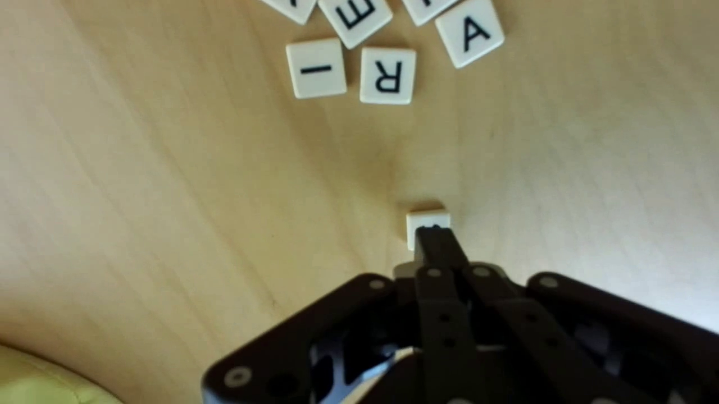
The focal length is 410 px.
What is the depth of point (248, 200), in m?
0.172
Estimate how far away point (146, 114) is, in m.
0.153
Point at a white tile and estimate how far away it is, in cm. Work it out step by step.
Position in the image: (468, 26)
Edges: (443, 43), (497, 18)
Span in the image = √((497 - 443)² + (43 - 18)²) = 60 px
Physical span ≈ 1.9 cm
Distance from the camera = focal length × physical span / span in the image = 410 × 1.9 / 60 = 13.0 cm
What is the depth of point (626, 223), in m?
0.188
